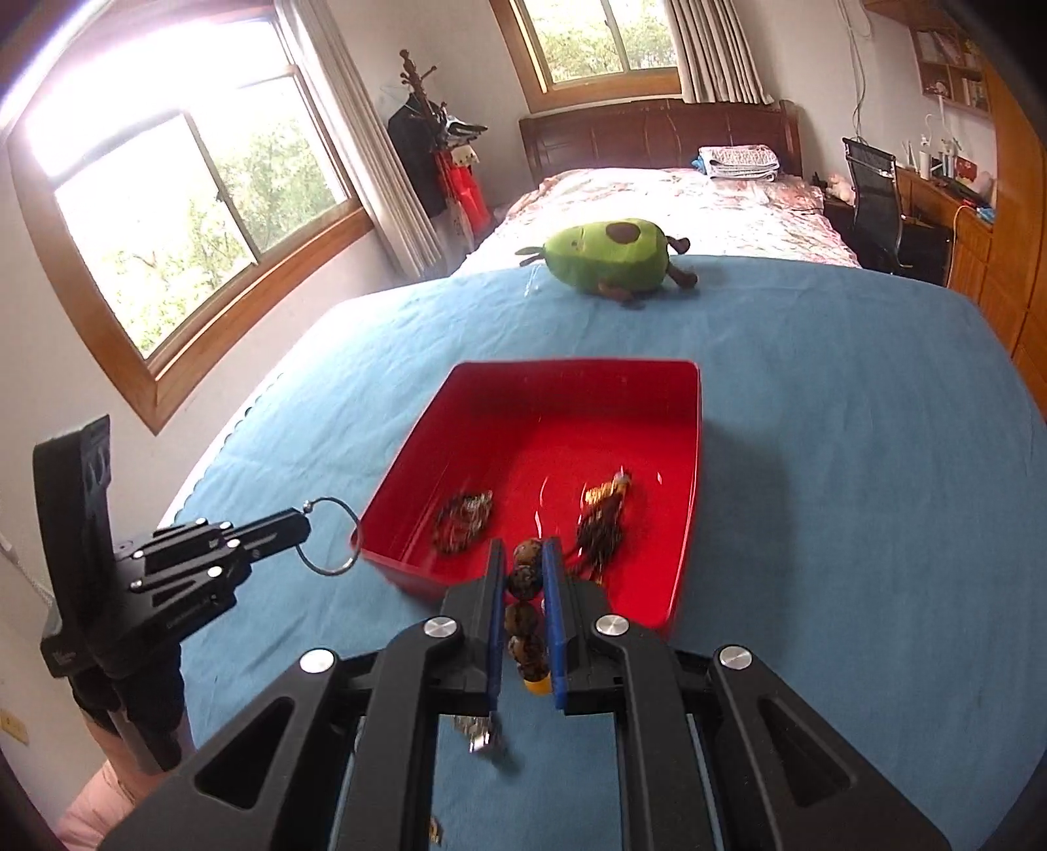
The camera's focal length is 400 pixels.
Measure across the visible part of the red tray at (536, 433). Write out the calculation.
Physical size ≈ 26.0 cm
Edges: (397, 456), (696, 499)
Apparent size = √((696 - 397)² + (499 - 456)²) = 302 px
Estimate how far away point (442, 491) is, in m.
0.388
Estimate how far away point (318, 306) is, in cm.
155.6
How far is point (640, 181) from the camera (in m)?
1.784
